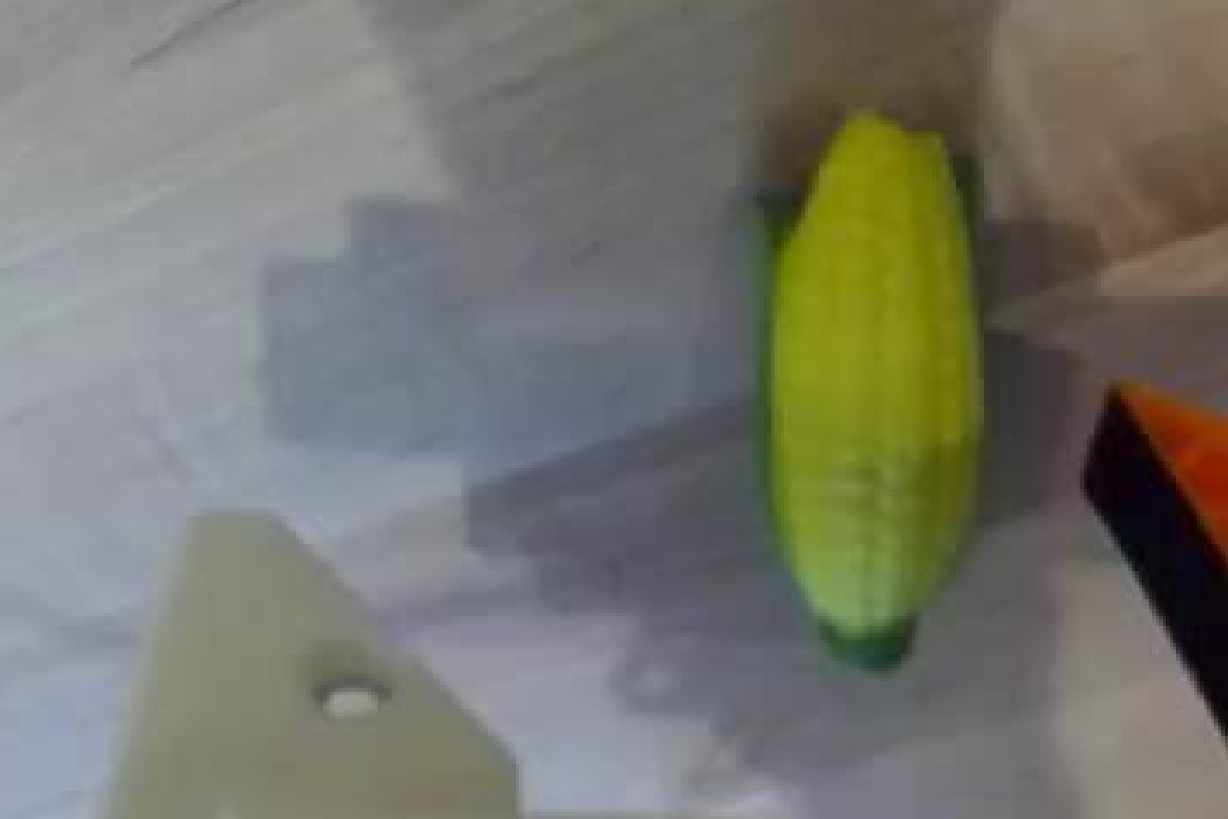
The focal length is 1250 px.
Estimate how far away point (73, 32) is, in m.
0.20
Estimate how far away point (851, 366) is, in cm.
19.3
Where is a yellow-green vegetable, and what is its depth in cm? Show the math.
Position in the image: (871, 283)
Opposite edges: (768, 390), (978, 390)
Size in the image = 978 - 768 = 210 px
True size ≈ 3.2 cm
Distance = focal length × true size / size in the image = 1250 × 3.2 / 210 = 19.0 cm
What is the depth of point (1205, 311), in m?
0.21
